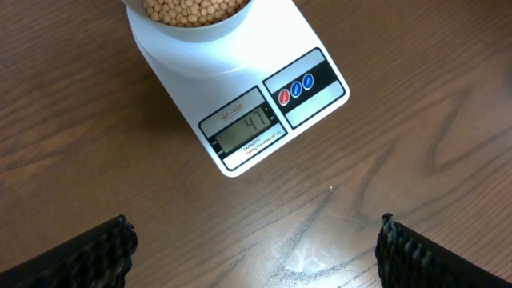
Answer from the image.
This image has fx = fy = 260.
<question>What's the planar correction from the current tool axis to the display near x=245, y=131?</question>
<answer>left by 12 millimeters / down by 26 millimeters</answer>
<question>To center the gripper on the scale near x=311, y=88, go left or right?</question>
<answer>right</answer>
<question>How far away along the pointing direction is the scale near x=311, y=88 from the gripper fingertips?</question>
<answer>about 183 millimeters</answer>
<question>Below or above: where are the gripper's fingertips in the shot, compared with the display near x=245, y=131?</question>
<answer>below</answer>
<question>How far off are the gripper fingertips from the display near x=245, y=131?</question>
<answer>about 159 millimeters</answer>
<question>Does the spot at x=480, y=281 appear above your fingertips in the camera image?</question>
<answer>no</answer>
